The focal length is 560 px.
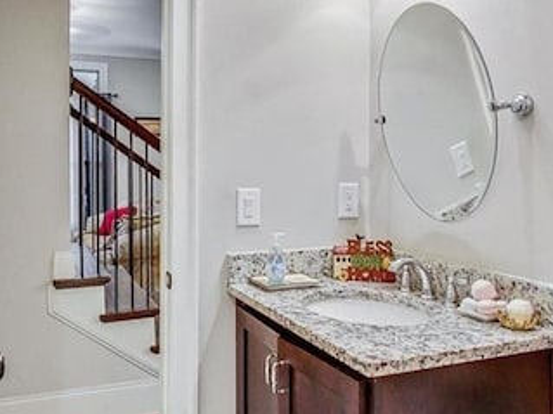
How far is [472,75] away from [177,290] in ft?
3.64

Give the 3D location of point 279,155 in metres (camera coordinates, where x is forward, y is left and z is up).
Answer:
(1.96, -0.01, 0.18)

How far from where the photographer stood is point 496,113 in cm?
157

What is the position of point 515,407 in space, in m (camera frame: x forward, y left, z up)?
(1.32, -0.55, -0.46)

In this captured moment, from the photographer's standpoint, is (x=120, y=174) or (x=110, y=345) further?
(x=120, y=174)

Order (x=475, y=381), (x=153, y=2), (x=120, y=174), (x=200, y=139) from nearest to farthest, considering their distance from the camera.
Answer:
(x=475, y=381) < (x=200, y=139) < (x=153, y=2) < (x=120, y=174)

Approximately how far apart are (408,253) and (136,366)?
1.69 meters

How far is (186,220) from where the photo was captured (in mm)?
1814

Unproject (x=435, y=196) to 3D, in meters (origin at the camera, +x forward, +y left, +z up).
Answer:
(1.79, -0.49, 0.03)

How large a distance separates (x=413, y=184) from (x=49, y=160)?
173 centimetres

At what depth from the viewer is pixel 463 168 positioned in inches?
66.3

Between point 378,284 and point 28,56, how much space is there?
1911mm

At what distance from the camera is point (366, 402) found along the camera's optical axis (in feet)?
3.82

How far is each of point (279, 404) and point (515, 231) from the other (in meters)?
0.78

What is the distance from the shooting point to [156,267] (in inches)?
153

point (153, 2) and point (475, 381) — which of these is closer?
point (475, 381)

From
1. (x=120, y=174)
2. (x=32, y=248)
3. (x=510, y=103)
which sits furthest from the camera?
(x=120, y=174)

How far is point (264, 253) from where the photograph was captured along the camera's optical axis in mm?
1932

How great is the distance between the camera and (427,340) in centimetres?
129

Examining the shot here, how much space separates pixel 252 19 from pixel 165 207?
70 centimetres

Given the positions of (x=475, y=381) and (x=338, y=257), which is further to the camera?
(x=338, y=257)

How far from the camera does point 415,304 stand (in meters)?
1.70

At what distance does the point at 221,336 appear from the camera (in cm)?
189
